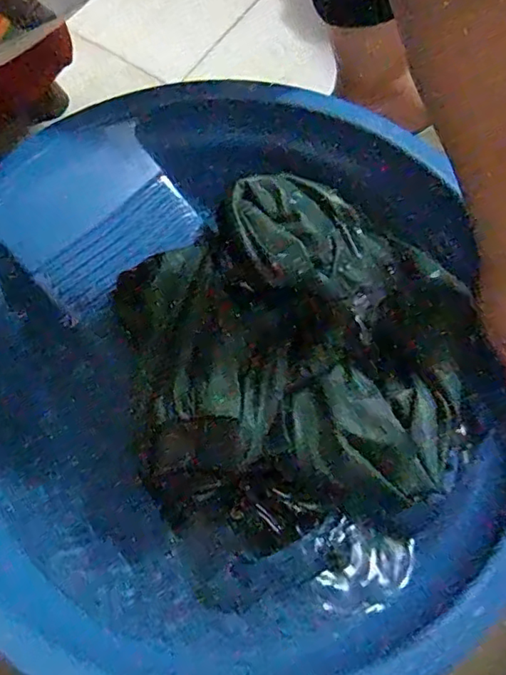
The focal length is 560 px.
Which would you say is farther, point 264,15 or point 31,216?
point 264,15

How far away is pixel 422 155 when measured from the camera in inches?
19.60

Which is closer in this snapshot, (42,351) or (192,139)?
(42,351)

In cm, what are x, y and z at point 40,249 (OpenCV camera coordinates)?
(-18.2, -7.5, 46.6)

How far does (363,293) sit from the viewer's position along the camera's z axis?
0.498 metres

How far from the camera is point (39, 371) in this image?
0.447 meters

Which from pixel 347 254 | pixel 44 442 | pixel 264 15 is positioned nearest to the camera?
pixel 44 442

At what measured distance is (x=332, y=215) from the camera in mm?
519

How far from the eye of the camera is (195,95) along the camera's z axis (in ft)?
1.698

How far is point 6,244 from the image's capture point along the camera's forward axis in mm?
453

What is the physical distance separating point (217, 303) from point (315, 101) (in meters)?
0.222

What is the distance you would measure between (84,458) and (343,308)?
0.246 meters

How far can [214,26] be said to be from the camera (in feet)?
2.575

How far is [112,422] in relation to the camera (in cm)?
45.7

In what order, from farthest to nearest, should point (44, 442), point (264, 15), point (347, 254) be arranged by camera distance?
1. point (264, 15)
2. point (347, 254)
3. point (44, 442)

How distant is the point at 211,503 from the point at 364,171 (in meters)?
0.317

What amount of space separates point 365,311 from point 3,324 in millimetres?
303

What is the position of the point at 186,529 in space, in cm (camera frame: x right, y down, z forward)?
(-5.1, 14.4, 43.6)

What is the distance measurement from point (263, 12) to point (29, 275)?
0.582 meters

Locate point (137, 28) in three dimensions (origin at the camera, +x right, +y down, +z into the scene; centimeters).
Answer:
(-15.6, -42.1, 72.8)

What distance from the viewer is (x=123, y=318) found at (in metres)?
0.479

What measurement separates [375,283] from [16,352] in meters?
0.308

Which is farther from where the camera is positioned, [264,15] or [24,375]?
[264,15]
